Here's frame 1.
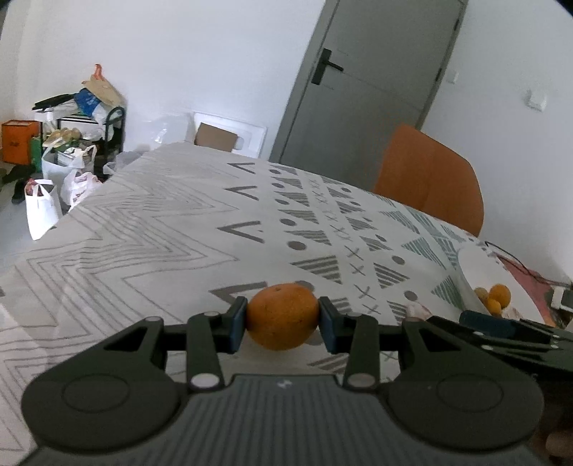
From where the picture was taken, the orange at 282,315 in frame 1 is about 12 cm away.
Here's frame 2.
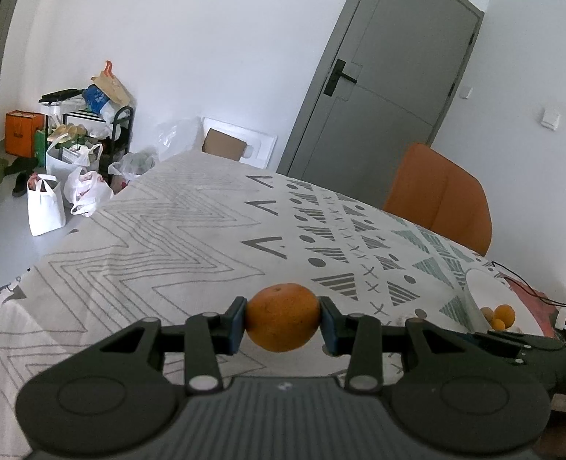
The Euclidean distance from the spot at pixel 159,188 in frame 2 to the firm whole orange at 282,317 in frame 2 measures 23 cm.
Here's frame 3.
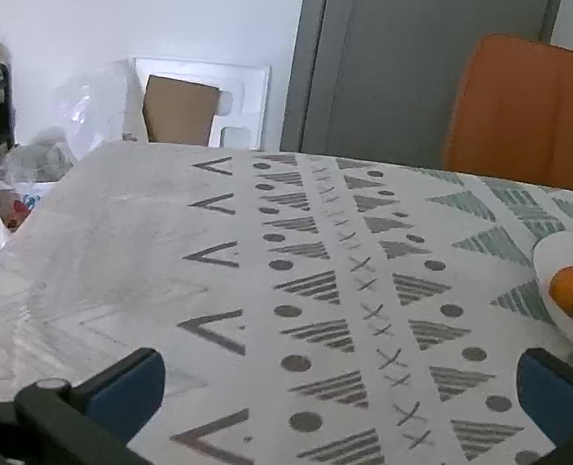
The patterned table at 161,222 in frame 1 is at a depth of 21 cm.
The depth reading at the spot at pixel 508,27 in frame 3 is 157 cm.
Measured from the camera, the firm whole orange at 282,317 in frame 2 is 12 cm away.
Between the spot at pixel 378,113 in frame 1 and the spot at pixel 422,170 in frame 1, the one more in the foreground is the spot at pixel 422,170 in frame 1.
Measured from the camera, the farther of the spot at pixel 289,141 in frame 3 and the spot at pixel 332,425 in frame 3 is the spot at pixel 289,141 in frame 3.
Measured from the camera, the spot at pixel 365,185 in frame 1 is 162 cm away.
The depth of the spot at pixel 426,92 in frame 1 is 134 cm.
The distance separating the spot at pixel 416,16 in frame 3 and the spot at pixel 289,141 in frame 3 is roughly 57 cm.
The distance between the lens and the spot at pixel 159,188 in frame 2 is 28 cm.
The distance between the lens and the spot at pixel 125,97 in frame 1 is 127 cm.
